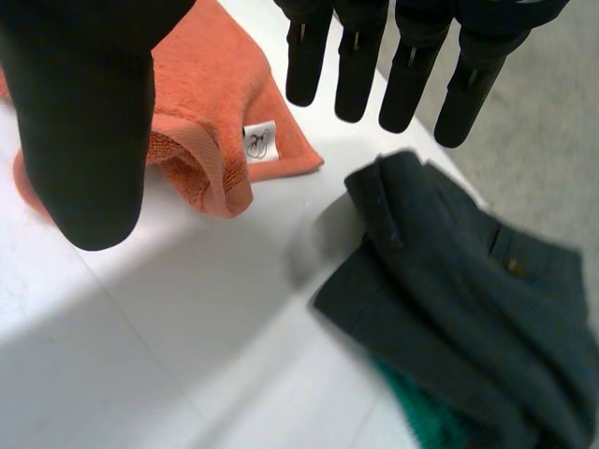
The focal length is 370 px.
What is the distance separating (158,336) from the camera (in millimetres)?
215

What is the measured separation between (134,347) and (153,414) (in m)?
0.04

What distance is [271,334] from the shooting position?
25.0cm

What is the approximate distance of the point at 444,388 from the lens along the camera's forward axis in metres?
0.23

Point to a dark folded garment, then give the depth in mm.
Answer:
[449,280], 229 mm

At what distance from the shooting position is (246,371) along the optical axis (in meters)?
0.23

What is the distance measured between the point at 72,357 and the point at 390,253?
0.19 metres

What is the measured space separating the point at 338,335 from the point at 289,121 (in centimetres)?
18.8

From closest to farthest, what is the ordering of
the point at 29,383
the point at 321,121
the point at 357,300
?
1. the point at 29,383
2. the point at 357,300
3. the point at 321,121

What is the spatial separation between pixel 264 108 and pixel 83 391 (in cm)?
24.3

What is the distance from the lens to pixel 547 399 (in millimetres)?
209

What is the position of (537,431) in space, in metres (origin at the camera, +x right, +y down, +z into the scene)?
(0.143, 0.125, 0.217)

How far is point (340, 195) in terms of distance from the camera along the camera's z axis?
0.34 metres

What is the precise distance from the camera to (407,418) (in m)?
0.28

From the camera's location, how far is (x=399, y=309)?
23.8 centimetres

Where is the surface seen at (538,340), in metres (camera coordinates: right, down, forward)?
(0.147, 0.073, 0.222)

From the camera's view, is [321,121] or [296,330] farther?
[321,121]

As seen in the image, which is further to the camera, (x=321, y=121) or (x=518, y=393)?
(x=321, y=121)
